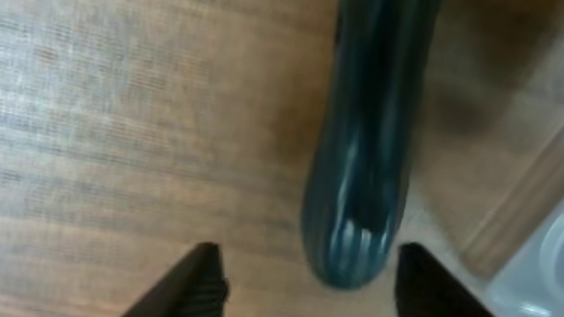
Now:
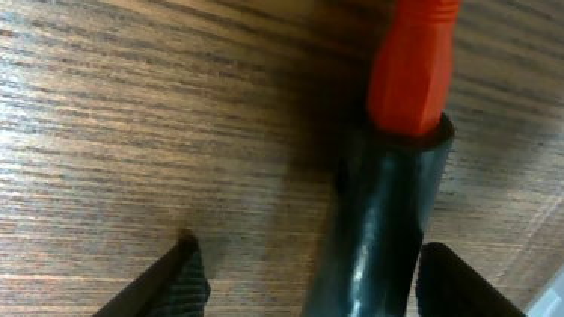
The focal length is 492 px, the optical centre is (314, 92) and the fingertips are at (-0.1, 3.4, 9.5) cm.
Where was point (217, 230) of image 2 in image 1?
[227, 87]
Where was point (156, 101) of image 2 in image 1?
out of view
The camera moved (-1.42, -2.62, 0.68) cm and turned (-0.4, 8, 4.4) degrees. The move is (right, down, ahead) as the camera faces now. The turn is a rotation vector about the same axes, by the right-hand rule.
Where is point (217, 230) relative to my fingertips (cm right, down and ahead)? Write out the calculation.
Same point in image 1: (227, 87)
Lens distortion: small
Corrected for the turn = (227, 87) rotated by (0.4, -8, -4.4) degrees = (154, 93)
Disparity in y = 93 − 230 = -137 px
Pixels from centre = 93 − 92 = 1 px
Depth = (focal length × move down − pixels from centre × move ahead) ÷ disparity = (492 × (-2.62) − 1 × 0.68) ÷ (-137) = (-1289.04 − 0.68) ÷ (-137) = -1289.72 ÷ (-137) = 9.4 cm
Right of the camera = (x − centre x) × depth ÷ focal length = (217 − 314) × 9.4 ÷ 492 = -1.9 cm
Down from the camera = (y − centre y) × depth ÷ focal length = (230 − 92) × 9.4 ÷ 492 = 2.6 cm
Offset = (right, down, depth) − fingertips = (-1.9, 2.6, 9.4) − (-0.1, 3.4, 9.5) = (-1.8, -0.8, -0.1) cm
Between the fingers? yes
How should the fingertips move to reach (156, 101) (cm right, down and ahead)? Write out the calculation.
Same point in image 1: out of view, so can't triangulate
Depth ≈ 7.8 cm
Right of the camera = (x − centre x) × depth ÷ focal length = (156 − 314) × 7.8 ÷ 492 = -2.5 cm
Down from the camera = (y − centre y) × depth ÷ focal length = (101 − 92) × 7.8 ÷ 492 = 0.1 cm
Offset = (right, down, depth) − fingertips = (-2.5, 0.1, 7.8) − (-0.1, 3.4, 9.5) = (-2.4, -3.3, -1.7) cm
Between the fingers? no
